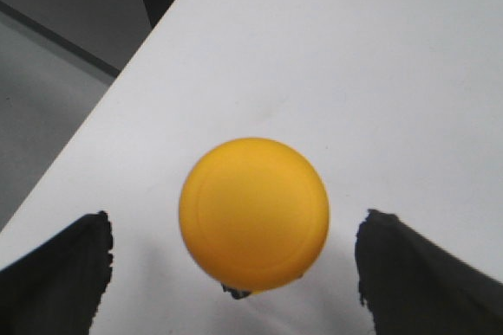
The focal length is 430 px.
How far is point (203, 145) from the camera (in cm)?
19.1
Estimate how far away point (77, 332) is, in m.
0.09
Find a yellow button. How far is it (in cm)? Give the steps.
Pixel: (255, 209)
Endpoints: (254, 138), (254, 291)
Span in pixels = 291 - 138 = 153 px
Actual span ~ 4.0 cm
Distance = focal length * actual span / span in pixels = 430 * 4.0 / 153 = 11.2 cm
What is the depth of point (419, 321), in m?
0.09
